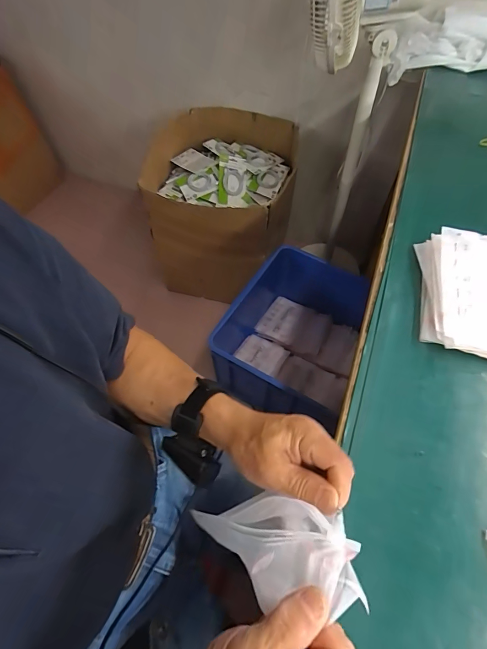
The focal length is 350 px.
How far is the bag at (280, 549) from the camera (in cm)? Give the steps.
Edge pixels: (192, 511), (368, 614)
Real span ≈ 14.8 cm
Span in pixels = sqrt((368 - 192)^2 + (614 - 511)^2) = 204 px
Distance from the camera = focal length * real span / span in pixels = 350 * 14.8 / 204 = 25.4 cm
